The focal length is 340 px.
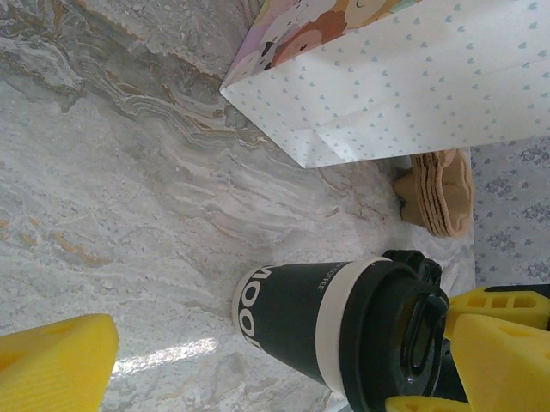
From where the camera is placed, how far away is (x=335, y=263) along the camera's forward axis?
0.22m

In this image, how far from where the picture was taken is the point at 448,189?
0.46 metres

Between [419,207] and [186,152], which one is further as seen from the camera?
[419,207]

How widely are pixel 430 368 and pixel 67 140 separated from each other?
24.2cm

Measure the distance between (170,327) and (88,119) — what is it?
14.0 cm

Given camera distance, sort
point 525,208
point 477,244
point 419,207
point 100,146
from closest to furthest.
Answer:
point 100,146 < point 419,207 < point 525,208 < point 477,244

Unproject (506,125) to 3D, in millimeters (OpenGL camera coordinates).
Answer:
(135, 48, -198)

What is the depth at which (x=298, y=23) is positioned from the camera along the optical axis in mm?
225

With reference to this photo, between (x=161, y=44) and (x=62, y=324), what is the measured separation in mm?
203

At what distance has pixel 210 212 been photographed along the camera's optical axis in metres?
0.25

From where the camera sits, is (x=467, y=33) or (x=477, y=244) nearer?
(x=467, y=33)

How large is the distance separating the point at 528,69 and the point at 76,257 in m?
0.26

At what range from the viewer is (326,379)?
0.18 m

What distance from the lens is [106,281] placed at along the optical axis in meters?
0.20

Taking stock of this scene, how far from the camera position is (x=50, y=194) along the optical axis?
0.18 metres

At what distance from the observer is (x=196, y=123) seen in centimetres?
24.5

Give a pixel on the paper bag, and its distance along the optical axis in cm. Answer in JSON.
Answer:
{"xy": [412, 86], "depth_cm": 19.4}

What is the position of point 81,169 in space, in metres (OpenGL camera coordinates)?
(-0.113, 0.021, -0.191)
